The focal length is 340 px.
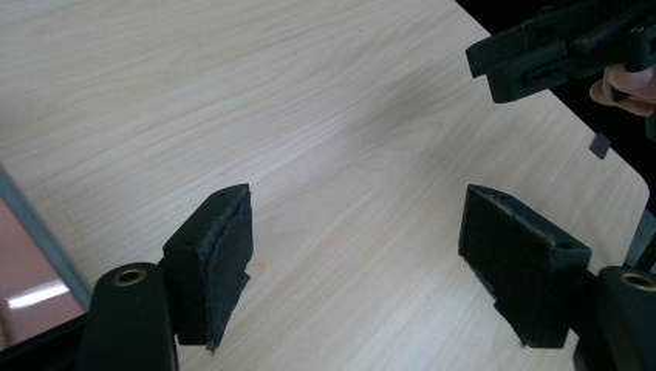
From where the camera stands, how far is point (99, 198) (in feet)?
0.72

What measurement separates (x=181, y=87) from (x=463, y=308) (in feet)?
0.96

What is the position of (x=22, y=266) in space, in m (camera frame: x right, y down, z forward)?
(-0.173, 0.046, 0.189)

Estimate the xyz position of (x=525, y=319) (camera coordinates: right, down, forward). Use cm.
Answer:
(4.4, 3.0, 7.5)

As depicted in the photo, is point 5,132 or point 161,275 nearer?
point 161,275

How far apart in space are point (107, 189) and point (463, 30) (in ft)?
1.50

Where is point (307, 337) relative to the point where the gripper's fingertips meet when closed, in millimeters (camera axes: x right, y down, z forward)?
(-24, 94, 110)

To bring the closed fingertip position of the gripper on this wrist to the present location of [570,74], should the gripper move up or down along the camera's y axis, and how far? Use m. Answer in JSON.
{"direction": "up", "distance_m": 0.071}

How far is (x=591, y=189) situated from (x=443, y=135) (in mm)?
200

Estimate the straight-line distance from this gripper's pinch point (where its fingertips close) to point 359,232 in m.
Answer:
0.16

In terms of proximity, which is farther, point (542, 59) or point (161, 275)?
point (542, 59)

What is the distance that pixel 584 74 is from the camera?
186 millimetres

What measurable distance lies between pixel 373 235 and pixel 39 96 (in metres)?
0.27

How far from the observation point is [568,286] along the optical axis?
6.8cm

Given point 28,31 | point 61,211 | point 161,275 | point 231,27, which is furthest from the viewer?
point 231,27

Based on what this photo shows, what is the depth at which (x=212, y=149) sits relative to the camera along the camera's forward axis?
10.34 inches

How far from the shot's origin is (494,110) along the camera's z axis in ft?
1.30

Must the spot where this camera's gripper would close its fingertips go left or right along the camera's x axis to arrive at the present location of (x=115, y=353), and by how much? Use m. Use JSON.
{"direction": "left", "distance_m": 0.041}

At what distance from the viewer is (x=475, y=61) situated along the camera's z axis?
25.2cm

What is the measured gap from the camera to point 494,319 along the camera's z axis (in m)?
0.27

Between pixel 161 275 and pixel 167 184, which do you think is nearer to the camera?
pixel 161 275

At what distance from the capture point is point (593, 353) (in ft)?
0.20

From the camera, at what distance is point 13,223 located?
7.73 inches

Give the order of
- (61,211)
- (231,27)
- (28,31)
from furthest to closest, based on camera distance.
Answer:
(231,27), (28,31), (61,211)

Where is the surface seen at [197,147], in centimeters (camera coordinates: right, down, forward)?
(-10.1, -2.9, 25.9)

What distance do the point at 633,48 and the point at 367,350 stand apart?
0.23m

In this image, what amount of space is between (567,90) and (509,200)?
0.51 m
